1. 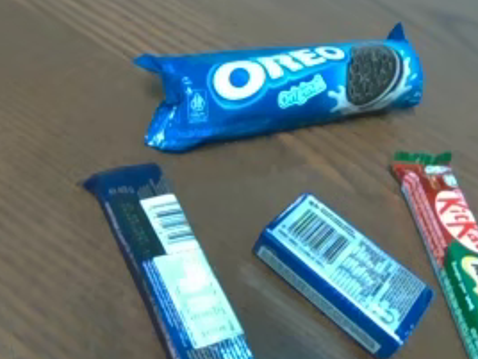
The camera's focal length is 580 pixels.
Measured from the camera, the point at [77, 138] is 29.1 centimetres away.
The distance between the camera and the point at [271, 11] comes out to 42.0 centimetres.
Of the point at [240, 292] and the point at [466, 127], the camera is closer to the point at [240, 292].
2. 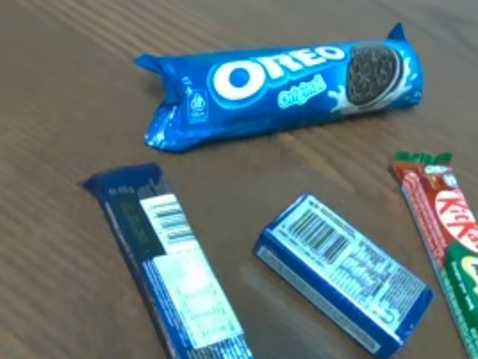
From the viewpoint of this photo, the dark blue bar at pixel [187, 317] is 22.5 centimetres away.
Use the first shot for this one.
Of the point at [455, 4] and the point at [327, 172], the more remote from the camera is the point at [455, 4].
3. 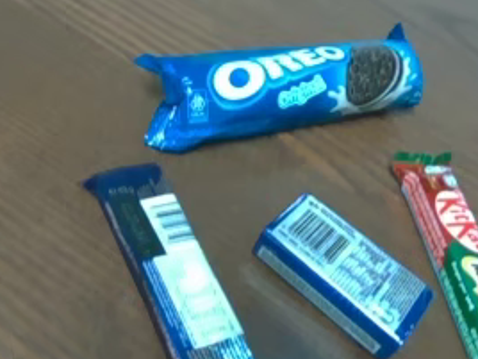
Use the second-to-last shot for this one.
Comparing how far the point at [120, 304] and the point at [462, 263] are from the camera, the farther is the point at [462, 263].
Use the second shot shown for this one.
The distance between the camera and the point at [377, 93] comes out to 34.2 centimetres.
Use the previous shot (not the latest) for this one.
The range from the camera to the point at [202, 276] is 23.9 centimetres.
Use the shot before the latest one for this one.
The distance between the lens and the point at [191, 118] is 29.0 centimetres.
